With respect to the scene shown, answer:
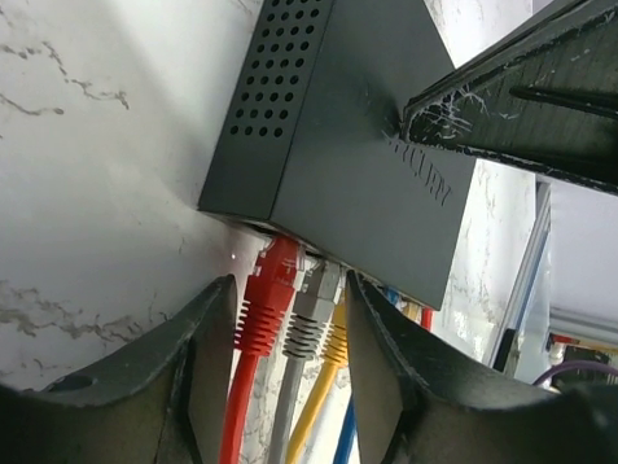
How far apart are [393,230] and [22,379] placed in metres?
0.129

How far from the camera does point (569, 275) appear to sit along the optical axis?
77.4cm

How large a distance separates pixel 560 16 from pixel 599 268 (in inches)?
26.90

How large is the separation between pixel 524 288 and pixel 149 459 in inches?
23.59

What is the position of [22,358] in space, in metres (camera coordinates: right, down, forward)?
(-0.059, 0.026, 0.103)

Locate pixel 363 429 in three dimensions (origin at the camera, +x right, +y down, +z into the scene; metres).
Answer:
(0.011, 0.041, 0.106)

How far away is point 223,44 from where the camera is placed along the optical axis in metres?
0.136

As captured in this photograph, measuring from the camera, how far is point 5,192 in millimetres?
94

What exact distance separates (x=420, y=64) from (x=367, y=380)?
13.0cm

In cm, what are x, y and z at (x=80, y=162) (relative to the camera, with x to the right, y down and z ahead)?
(-4.9, -1.5, 10.7)

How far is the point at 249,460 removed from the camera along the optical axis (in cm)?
18.0

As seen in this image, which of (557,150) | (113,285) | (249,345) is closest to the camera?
(113,285)

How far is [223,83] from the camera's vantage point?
0.138 metres

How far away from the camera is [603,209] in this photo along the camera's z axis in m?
0.655

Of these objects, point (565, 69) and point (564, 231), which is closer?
point (565, 69)

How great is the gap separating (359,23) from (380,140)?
0.129 feet

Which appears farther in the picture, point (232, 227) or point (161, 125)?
point (232, 227)

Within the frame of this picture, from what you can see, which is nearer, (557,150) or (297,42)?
(297,42)

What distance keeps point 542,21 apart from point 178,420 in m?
0.157

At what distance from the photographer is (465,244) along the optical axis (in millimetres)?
368

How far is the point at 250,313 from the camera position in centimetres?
14.6

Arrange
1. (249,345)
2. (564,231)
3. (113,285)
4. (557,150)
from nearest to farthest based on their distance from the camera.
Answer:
1. (113,285)
2. (249,345)
3. (557,150)
4. (564,231)

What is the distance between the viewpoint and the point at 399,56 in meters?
0.171
